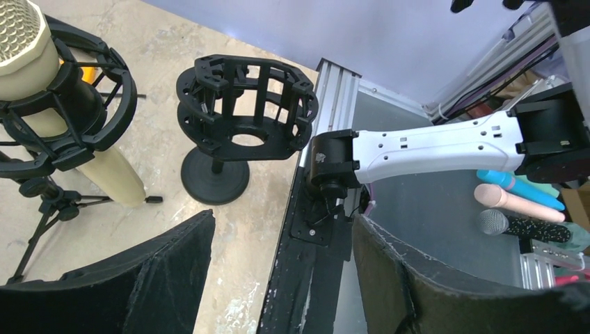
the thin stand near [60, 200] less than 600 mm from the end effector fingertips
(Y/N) Y
